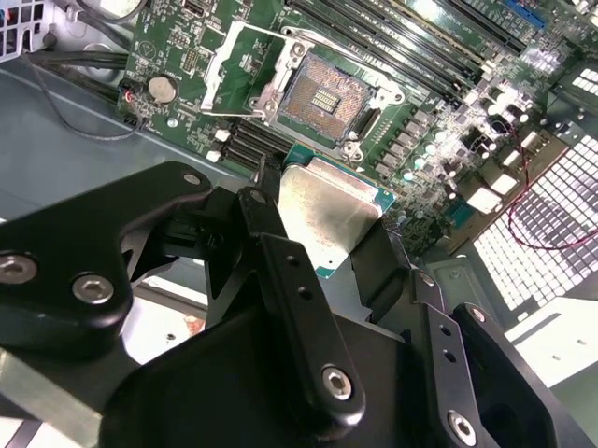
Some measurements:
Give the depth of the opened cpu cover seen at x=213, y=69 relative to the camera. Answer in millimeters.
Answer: 219
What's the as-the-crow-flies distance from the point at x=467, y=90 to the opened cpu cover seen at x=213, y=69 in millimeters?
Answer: 178
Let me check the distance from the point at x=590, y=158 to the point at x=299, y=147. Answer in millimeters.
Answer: 224
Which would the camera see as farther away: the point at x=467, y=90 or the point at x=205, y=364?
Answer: point at x=467, y=90
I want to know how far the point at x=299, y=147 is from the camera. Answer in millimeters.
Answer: 140
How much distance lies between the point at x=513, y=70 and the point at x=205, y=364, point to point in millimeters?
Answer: 298
